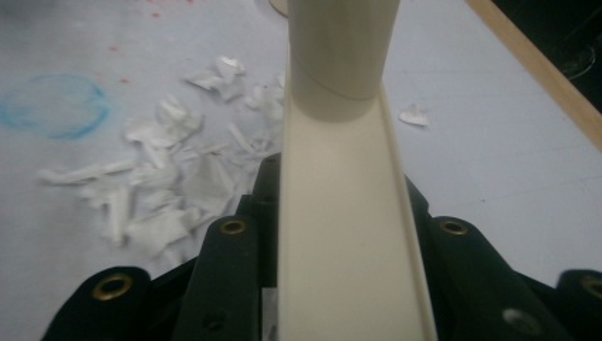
The depth of the surface at column 511, row 176 is 0.21 meters.
The depth of the surface at column 239, row 87 is 0.20 meters.
The depth of the surface at column 516, row 199 is 0.20 meters.
The depth of the surface at column 288, row 309 is 0.06 meters.
The depth of the surface at column 305, row 205 is 0.08 meters.
The depth of the surface at column 196, row 232 is 0.14 meters.
The surface at column 53, row 97 sits 0.16 meters from the camera.
The surface at column 196, row 232 lies at a distance from the surface at column 239, row 87 of about 0.10 meters.
